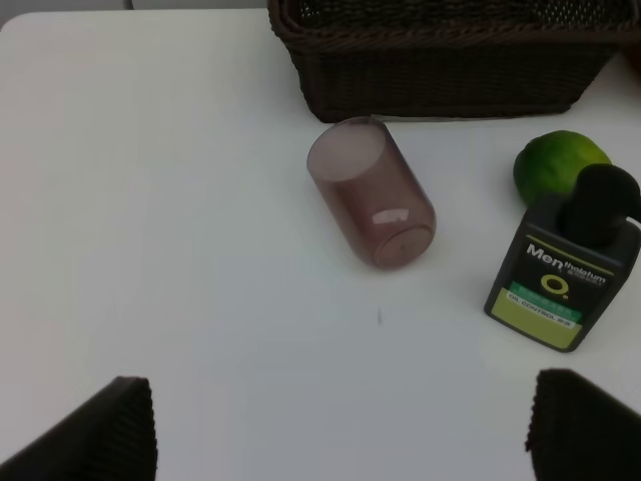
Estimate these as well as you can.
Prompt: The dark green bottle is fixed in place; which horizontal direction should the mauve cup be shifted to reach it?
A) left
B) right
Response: B) right

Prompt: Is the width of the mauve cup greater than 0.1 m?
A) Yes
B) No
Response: B) No

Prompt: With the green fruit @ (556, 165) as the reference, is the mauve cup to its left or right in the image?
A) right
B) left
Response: B) left

